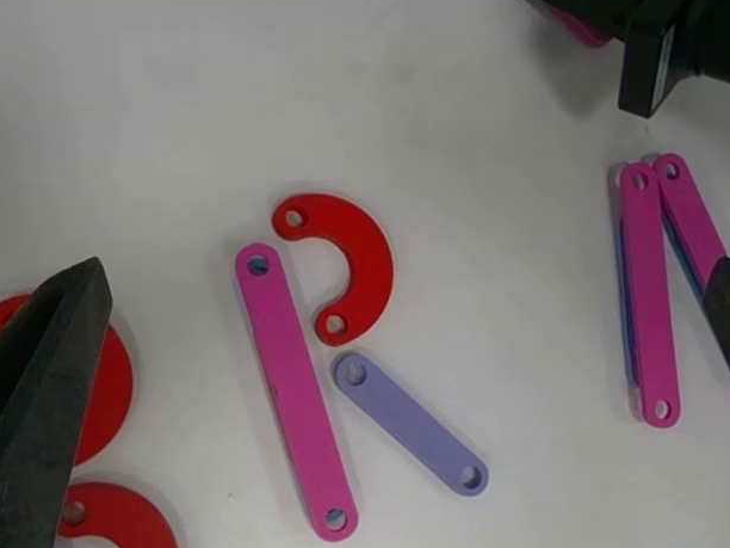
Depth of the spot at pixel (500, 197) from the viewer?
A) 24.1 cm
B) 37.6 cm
B) 37.6 cm
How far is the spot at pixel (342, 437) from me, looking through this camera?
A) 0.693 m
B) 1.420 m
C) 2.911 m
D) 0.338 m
D) 0.338 m
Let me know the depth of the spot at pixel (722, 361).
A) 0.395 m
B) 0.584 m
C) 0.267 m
A) 0.395 m
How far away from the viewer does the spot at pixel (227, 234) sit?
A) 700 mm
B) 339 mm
B) 339 mm
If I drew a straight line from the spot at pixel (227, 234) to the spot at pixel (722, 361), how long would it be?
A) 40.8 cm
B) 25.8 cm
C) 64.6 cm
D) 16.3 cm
B) 25.8 cm
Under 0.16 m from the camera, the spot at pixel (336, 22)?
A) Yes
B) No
B) No
